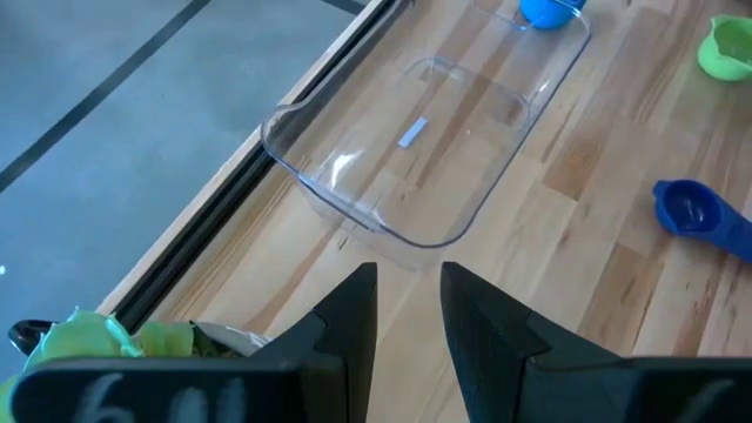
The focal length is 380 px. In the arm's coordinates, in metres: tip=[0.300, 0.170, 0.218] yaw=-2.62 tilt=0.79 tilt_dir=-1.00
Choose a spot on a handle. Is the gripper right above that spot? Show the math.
Handle: at (27, 330)
Going straight down, the gripper lands at: (406, 356)
Error right in the picture ≈ -0.310 m
Error up in the picture ≈ 0.019 m
Picture right, in the arm's axes = (cos(yaw), sin(yaw)) = (cos(-2.62), sin(-2.62)) = (-0.867, -0.498)
Picture up, in the arm's axes = (-sin(yaw), cos(yaw)) = (0.498, -0.867)
Move = error right × picture right + error up × picture up = -0.310 × (-0.867, -0.498) + 0.019 × (0.498, -0.867) = (0.278, 0.138) m
Goal = tip + move = (0.300, 0.170) + (0.278, 0.138) = (0.578, 0.308) m
Length of the move = √(0.278² + 0.138²) = 0.310 m
Lined up (within 0.02 m)? 0.310 ≥ 0.02, so no
